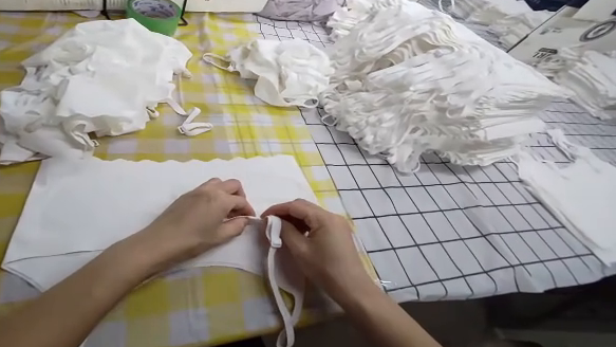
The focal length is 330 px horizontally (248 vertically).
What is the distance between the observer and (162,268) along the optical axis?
0.297m

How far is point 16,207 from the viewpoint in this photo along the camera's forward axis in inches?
11.95

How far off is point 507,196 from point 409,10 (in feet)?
1.408

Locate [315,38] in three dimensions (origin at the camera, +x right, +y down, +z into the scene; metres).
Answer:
(0.024, -0.414, 0.722)

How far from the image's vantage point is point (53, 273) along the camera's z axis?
0.299 m

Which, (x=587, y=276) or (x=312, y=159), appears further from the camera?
(x=587, y=276)

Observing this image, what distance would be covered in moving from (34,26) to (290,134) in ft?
1.550

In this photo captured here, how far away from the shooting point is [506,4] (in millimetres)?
1271

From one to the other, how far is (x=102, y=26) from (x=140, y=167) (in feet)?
0.866

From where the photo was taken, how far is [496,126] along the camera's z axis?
19.99 inches

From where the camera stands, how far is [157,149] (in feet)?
1.310

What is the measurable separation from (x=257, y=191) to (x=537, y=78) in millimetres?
435

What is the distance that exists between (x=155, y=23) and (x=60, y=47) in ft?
0.653

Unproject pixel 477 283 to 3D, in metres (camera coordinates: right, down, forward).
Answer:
(0.191, 0.160, 0.500)

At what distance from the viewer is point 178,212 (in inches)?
12.25

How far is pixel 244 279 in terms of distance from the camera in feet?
1.231

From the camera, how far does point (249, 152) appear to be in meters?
0.455

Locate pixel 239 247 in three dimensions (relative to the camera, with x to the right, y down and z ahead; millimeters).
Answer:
(-74, 98, 382)

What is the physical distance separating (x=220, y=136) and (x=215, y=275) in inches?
8.42
